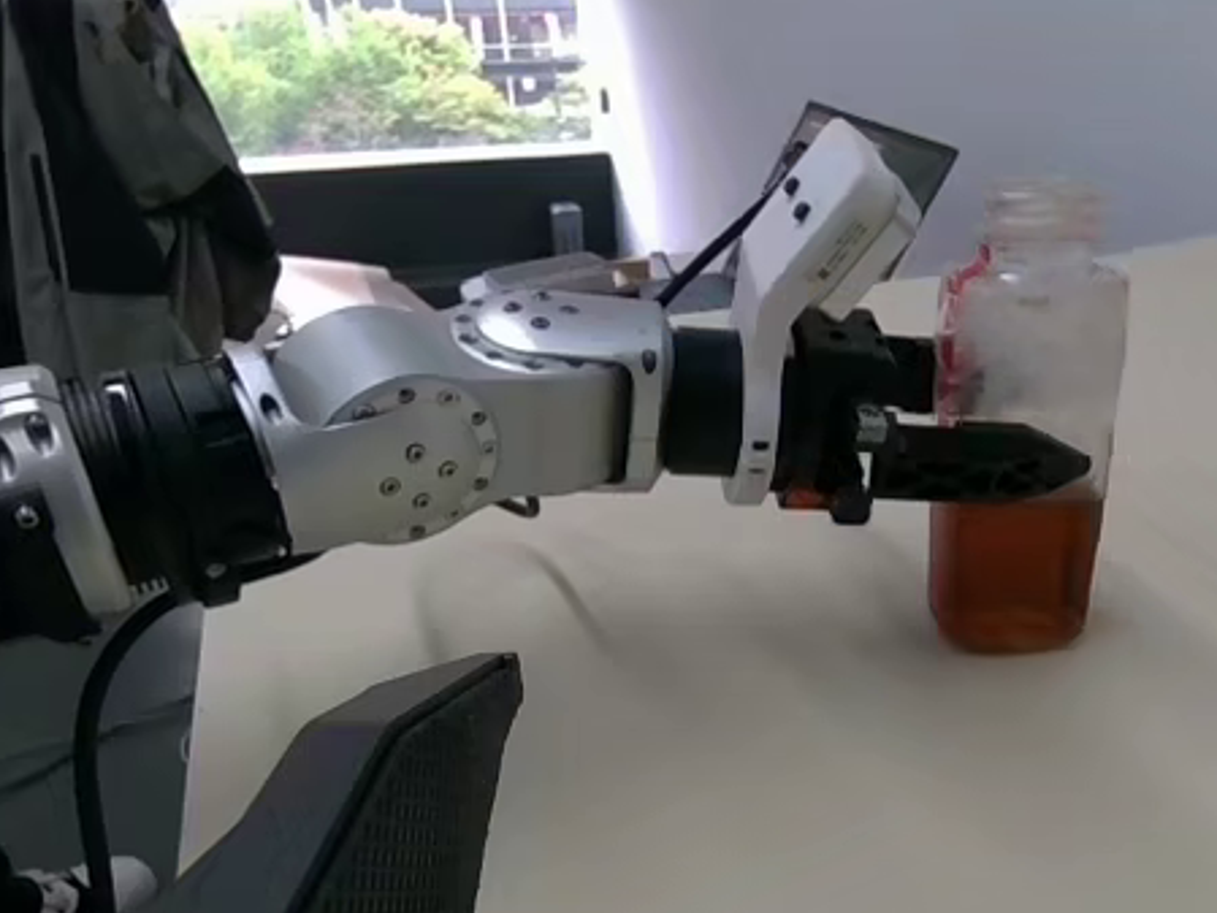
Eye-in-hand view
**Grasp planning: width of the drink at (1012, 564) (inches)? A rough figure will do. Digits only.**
2

